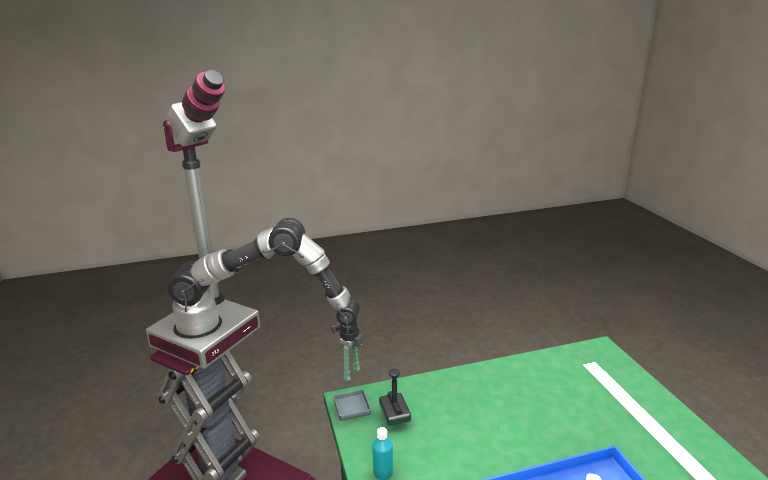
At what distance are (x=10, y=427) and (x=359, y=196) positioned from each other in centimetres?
318.3

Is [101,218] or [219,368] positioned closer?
[219,368]

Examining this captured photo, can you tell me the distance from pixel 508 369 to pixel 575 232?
3.308m

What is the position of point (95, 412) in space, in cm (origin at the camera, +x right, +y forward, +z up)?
(-164.6, 313.9, -98.4)

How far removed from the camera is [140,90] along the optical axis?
4.330 metres

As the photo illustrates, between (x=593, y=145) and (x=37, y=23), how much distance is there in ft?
16.441

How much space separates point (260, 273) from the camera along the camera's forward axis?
463.0 cm

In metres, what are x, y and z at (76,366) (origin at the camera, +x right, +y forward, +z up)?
(-1.972, 3.528, -0.811)

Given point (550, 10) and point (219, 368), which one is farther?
point (550, 10)

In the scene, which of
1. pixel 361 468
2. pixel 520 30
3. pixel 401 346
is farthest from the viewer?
pixel 520 30

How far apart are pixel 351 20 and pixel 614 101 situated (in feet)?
9.225

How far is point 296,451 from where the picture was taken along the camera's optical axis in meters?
2.846

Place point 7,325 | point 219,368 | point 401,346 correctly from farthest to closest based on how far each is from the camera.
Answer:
1. point 7,325
2. point 401,346
3. point 219,368

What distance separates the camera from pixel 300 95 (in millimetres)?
4682

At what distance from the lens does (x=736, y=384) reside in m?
3.249

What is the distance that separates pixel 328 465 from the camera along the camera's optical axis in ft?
9.051

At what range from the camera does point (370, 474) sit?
71.25 inches

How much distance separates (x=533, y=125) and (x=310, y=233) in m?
2.422

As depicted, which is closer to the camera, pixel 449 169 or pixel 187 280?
pixel 187 280

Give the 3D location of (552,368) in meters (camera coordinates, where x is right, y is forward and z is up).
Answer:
(0.701, 2.288, -0.534)

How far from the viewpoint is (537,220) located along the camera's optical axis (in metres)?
5.545

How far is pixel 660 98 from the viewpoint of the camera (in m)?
5.366

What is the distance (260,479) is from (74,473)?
1.094 meters
